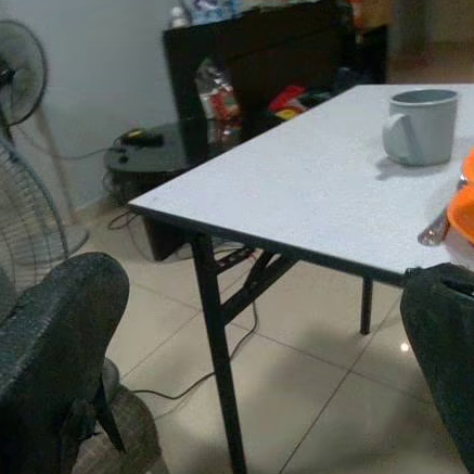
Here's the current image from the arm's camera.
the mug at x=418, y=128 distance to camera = 51.4 centimeters
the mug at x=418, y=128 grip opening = 7.9 centimeters
